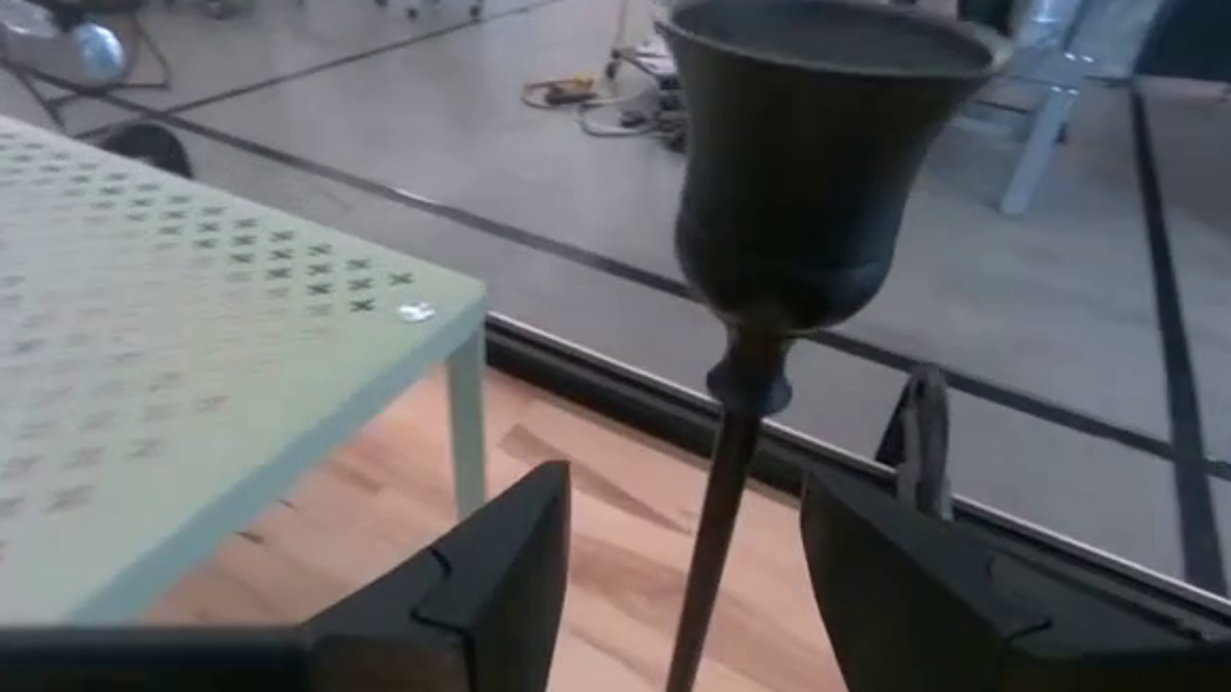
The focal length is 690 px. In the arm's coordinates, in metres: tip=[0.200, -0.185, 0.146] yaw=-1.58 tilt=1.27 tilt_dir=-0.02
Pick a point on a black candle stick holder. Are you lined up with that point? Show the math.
Black candle stick holder: pixel (825, 116)
Spot straight below the gripper: (662, 666)
Gap right in the image: about 0.004 m
Gap up in the image: about -0.014 m, after correcting for the viewing angle (in raw pixels, the point is above the landing spot)
Image right, in the arm's axes = (cos(yaw), sin(yaw)) = (cos(-1.58), sin(-1.58)) = (-0.009, -1.000)
Image up, in the arm's axes = (-sin(yaw), cos(yaw)) = (1.000, -0.009)
Move = gap right * image right + gap up * image up = 0.004 * (-0.009, -1.000) + (-0.014) * (1.000, -0.009) = (-0.014, -0.004) m
Goal = tip + move = (0.200, -0.185) + (-0.014, -0.004) = (0.186, -0.189) m
Distance to move = sqrt((-0.014)^2 + (-0.004)^2) = 0.015 m
Lined up (within 0.02 m)? 0.015 < 0.02, so yes
